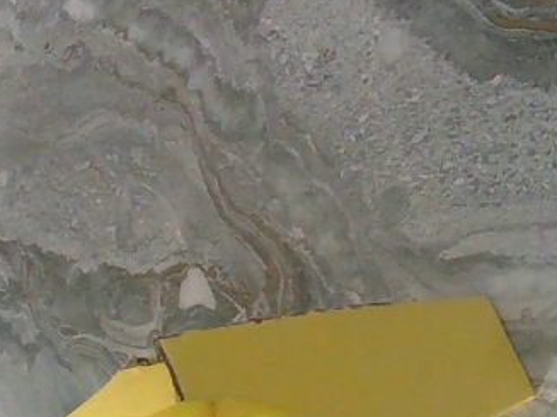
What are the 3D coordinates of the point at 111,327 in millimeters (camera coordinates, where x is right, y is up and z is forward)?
(-80, -57, 313)

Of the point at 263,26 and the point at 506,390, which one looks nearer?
the point at 506,390

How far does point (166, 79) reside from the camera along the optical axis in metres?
0.306

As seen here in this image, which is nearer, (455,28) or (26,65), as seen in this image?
(455,28)

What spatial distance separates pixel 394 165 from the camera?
0.229m

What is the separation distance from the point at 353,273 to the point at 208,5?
0.138 meters

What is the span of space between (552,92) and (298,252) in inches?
3.98

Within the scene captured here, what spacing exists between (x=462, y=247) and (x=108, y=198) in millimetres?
181

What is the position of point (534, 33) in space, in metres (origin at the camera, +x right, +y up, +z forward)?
(0.075, 0.052, 0.204)

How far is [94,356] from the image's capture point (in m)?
0.320

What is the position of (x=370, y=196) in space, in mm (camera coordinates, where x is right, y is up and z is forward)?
(31, 4, 233)

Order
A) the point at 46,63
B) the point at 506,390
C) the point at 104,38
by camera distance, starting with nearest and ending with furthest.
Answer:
the point at 506,390, the point at 104,38, the point at 46,63

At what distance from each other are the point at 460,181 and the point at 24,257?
25.6 centimetres

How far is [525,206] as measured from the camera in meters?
0.202

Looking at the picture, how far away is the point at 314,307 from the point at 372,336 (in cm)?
9.9

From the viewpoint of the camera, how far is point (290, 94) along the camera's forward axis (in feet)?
0.850

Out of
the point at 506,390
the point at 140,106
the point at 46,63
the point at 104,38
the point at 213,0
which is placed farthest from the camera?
the point at 46,63

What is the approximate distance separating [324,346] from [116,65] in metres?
0.241

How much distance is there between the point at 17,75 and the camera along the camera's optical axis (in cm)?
39.2

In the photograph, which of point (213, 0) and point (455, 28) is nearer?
point (455, 28)

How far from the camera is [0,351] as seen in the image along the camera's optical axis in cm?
37.5

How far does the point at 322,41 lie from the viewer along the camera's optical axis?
251 millimetres

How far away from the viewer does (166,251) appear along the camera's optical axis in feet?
0.969
